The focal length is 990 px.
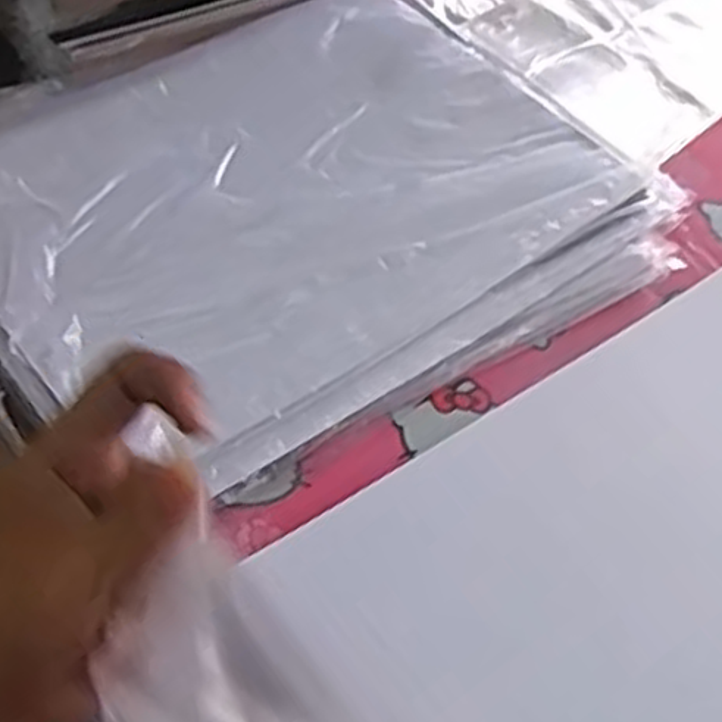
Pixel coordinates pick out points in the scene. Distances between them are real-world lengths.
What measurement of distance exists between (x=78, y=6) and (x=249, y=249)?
289 millimetres

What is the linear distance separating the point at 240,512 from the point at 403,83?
1.495ft

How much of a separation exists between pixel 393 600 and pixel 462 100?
0.48 metres

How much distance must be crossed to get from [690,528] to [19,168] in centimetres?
58.7

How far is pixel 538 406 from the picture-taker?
705 mm

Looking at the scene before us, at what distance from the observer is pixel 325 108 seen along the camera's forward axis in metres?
0.89

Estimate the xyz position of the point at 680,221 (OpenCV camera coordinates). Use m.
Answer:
(0.269, -0.118, 0.837)

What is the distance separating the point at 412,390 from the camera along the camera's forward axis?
712 millimetres

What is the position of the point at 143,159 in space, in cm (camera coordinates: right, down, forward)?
(-18.5, -17.1, 83.2)

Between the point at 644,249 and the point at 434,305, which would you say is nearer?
the point at 434,305

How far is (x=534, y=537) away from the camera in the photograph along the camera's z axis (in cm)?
65.9

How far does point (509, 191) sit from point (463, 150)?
70 mm

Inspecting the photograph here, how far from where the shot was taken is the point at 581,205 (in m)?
0.80

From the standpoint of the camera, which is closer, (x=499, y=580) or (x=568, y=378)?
(x=499, y=580)

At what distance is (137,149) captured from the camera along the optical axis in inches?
32.97

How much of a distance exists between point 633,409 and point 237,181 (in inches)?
14.51

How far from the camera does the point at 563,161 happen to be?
0.83 m

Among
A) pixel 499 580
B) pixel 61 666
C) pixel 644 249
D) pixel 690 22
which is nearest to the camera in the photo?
pixel 61 666

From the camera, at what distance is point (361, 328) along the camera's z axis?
709 millimetres

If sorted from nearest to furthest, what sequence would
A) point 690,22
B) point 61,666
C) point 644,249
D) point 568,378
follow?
point 61,666 → point 568,378 → point 644,249 → point 690,22

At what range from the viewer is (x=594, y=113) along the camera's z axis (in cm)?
94.5

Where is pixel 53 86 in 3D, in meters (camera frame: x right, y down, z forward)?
(-0.274, -0.245, 0.871)

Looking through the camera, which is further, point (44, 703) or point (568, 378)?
point (568, 378)
